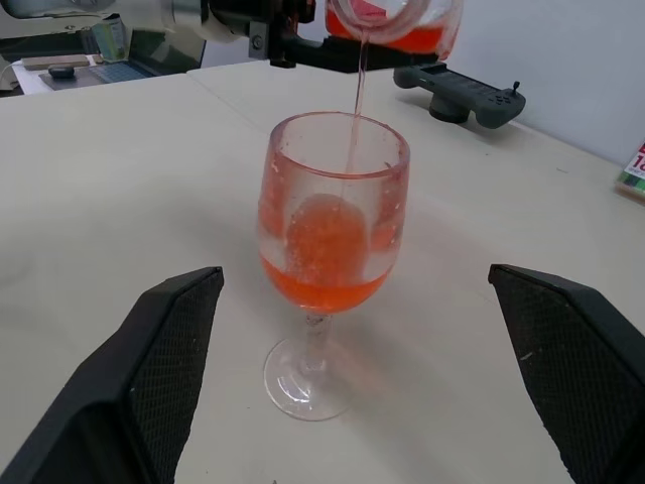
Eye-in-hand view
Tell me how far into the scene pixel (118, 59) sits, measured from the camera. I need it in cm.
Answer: about 107.8 centimetres
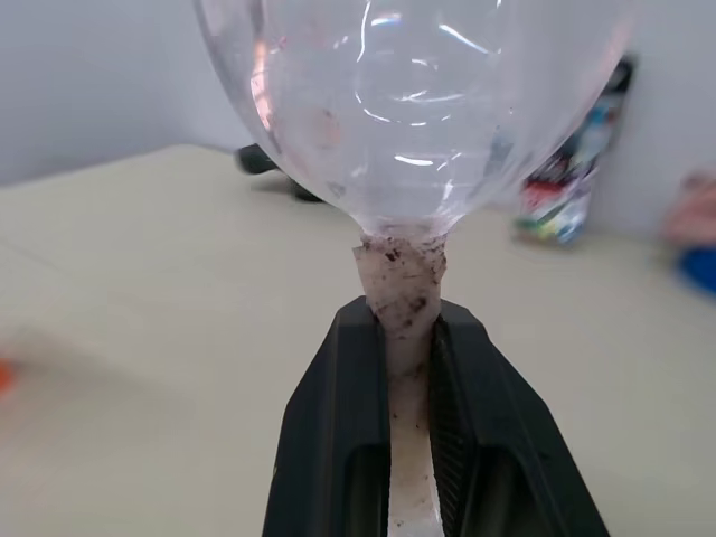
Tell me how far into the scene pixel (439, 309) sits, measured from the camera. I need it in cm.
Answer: about 8.4 centimetres
